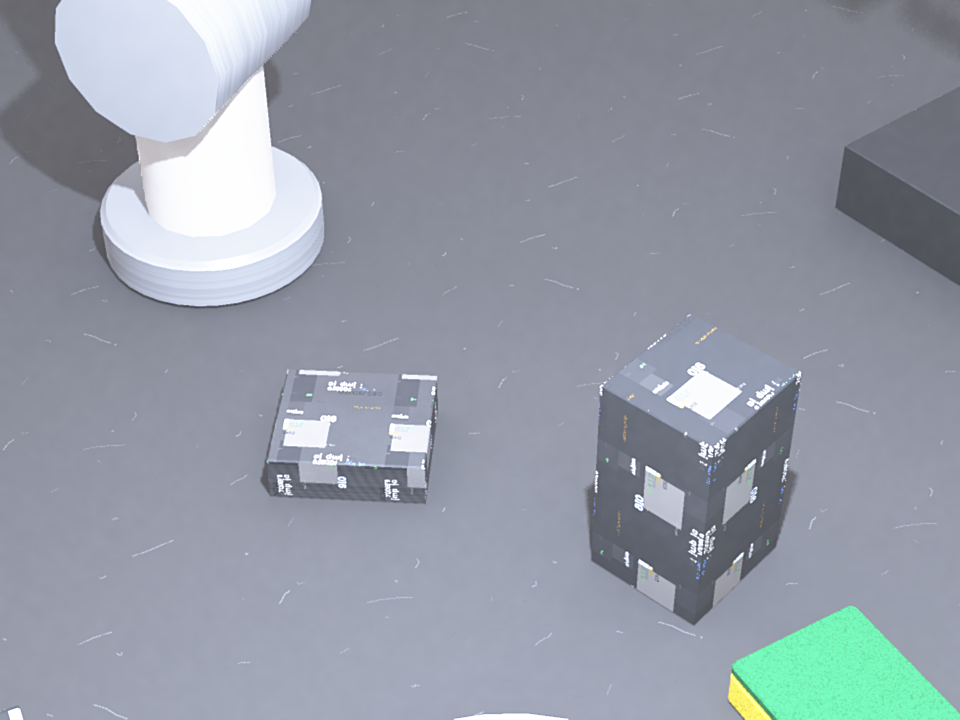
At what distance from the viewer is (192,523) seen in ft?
3.17

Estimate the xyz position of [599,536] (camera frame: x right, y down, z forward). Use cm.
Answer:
(6.1, 9.0, 92.7)

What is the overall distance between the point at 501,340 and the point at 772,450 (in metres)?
0.24

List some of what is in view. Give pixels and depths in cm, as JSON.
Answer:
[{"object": "box", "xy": [692, 465], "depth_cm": 84.5}]

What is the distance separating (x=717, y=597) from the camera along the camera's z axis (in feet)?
3.01

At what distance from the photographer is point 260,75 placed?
106.5cm

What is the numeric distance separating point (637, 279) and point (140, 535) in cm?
35.1

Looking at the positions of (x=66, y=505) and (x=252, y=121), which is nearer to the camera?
(x=66, y=505)

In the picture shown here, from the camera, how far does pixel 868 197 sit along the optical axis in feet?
3.76

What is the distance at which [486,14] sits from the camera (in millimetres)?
1361

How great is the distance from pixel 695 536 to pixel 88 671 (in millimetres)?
305

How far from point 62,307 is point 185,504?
193mm

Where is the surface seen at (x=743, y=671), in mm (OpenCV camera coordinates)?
(125, 147, 855)

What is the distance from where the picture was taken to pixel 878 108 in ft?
4.14

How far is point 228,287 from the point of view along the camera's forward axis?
109.0 cm

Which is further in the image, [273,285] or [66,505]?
[273,285]

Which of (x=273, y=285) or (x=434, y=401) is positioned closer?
(x=434, y=401)

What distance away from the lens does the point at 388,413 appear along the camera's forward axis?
0.99 meters
